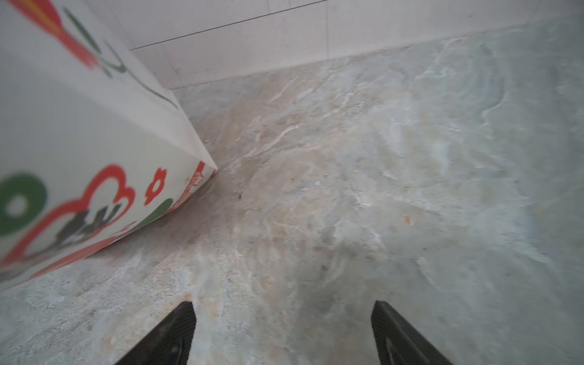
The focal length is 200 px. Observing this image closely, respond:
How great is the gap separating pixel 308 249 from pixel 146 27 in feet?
1.615

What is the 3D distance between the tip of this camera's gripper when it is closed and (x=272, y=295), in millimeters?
91

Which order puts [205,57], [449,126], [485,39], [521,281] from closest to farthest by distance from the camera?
1. [521,281]
2. [449,126]
3. [485,39]
4. [205,57]

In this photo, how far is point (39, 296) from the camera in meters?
0.238

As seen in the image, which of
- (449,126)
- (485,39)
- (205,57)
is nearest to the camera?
(449,126)

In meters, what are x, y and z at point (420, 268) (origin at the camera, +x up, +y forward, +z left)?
(-0.054, 0.166, -0.113)

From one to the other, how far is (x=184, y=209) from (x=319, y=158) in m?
0.177

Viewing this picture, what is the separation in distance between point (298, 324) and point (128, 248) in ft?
0.705

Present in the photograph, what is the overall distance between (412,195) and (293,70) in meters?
0.298

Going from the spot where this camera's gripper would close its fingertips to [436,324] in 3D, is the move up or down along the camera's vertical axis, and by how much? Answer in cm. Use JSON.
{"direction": "down", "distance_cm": 3.4}

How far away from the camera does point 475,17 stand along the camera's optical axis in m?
0.330

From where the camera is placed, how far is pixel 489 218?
174mm

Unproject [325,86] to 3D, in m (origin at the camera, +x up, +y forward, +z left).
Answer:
(0.165, 0.328, -0.070)

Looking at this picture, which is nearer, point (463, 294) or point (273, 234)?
point (463, 294)

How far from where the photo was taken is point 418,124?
0.244 metres

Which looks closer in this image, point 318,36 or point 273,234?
point 273,234

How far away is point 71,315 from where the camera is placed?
0.215 m

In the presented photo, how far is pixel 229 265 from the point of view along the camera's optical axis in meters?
0.204

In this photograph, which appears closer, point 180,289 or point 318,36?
point 180,289

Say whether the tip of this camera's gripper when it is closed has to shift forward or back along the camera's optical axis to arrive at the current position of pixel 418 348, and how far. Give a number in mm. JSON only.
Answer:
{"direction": "back", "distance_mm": 30}

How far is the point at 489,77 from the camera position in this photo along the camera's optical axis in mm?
258

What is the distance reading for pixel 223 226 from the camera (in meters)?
0.230

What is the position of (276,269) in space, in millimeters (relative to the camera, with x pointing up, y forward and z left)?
(-64, 191, 4)

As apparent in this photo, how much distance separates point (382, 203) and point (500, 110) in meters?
0.176

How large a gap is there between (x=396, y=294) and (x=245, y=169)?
204 mm

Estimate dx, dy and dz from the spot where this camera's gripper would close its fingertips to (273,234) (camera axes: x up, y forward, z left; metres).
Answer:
(0.014, 0.116, 0.008)

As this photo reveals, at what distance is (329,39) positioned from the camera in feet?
1.217
